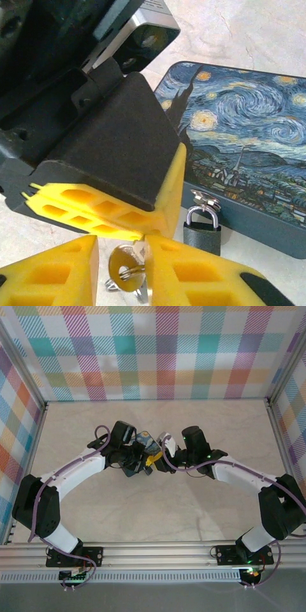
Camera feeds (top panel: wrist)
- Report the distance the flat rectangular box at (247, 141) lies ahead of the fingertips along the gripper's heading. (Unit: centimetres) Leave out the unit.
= 11.2
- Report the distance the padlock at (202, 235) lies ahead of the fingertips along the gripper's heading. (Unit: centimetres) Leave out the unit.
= 9.4
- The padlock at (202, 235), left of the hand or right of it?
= right
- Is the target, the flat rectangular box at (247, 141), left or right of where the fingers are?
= right
